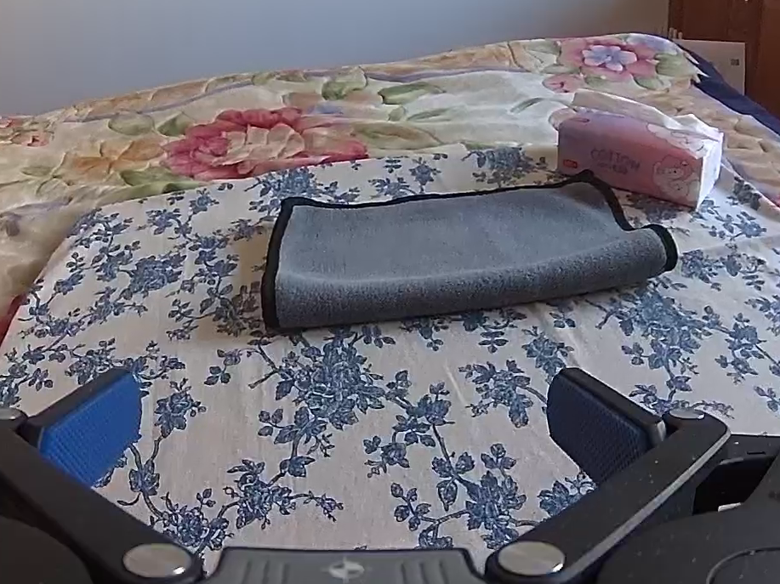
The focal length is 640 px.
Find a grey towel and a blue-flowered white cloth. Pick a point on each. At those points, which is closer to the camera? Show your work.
Grey towel: pixel (462, 256), depth ≈ 46.9 cm
Blue-flowered white cloth: pixel (428, 405), depth ≈ 33.9 cm
Comparison: 33.9 < 46.9
Closer to the camera: blue-flowered white cloth
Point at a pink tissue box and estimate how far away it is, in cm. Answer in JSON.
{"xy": [640, 154], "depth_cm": 54.3}
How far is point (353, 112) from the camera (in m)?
0.906
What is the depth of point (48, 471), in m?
0.077
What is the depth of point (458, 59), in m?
1.034
